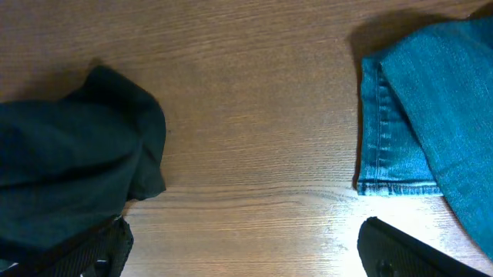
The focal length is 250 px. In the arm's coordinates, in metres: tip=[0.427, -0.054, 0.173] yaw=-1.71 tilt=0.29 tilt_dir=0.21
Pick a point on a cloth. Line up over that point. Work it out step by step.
Cloth: at (82, 141)
Going straight down, the gripper lands at: (262, 144)
Offset right in the image ≈ -0.157 m
Offset up in the image ≈ 0.010 m
Image right, in the arm's axes = (cos(yaw), sin(yaw)) = (cos(-1.71), sin(-1.71)) = (-0.139, -0.990)
Image up, in the arm's axes = (-sin(yaw), cos(yaw)) = (0.990, -0.139)
Move = offset right × image right + offset up × image up = -0.157 × (-0.139, -0.990) + 0.010 × (0.990, -0.139) = (0.032, 0.154) m
Goal = tip + move = (0.427, -0.054) + (0.032, 0.154) = (0.459, 0.100) m
Length of the move = √(0.032² + 0.154²) = 0.157 m
Lined up already (within 0.02 m)? 0.157 ≥ 0.02, so no
